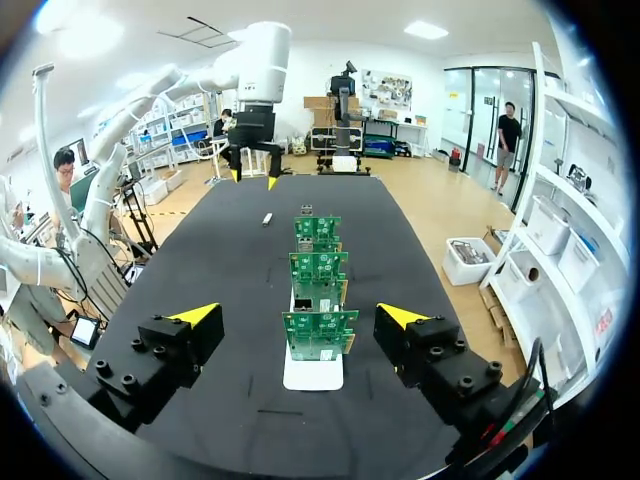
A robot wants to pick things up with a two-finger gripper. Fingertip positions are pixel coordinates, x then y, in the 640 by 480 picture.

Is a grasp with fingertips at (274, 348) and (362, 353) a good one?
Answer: No

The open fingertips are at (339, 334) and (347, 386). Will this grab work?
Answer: No

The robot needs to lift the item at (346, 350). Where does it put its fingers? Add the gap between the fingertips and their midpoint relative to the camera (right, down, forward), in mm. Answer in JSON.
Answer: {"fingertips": [[279, 323], [361, 323]], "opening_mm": 77, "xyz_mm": [11, 84, 183]}

